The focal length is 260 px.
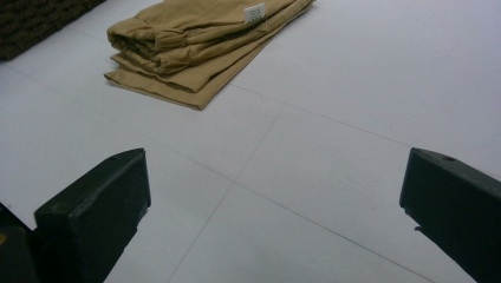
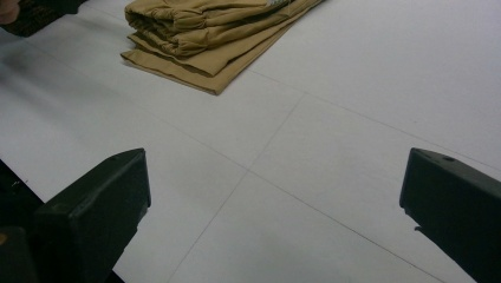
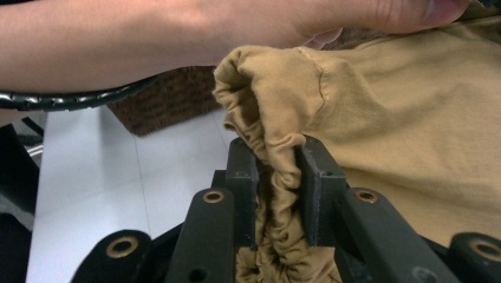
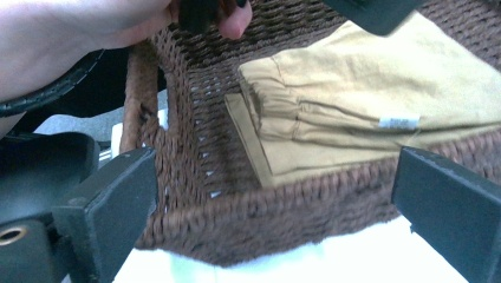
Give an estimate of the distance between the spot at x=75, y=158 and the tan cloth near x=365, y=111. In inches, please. 10.3
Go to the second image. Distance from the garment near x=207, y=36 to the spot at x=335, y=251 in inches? 8.9
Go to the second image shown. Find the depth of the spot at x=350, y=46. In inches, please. 10.5
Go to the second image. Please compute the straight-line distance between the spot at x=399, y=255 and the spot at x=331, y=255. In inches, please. 1.7
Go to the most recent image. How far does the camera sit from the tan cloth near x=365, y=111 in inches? 8.6
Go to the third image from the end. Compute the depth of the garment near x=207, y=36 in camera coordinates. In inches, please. 10.4
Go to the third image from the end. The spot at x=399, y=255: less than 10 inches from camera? yes
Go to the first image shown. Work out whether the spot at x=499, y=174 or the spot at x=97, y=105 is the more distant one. spot at x=97, y=105
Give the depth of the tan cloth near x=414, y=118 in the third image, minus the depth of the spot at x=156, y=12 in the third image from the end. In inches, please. -6.4
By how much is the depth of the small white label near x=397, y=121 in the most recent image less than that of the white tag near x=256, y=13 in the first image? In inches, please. 3.6
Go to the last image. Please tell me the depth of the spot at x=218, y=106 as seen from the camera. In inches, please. 11.6
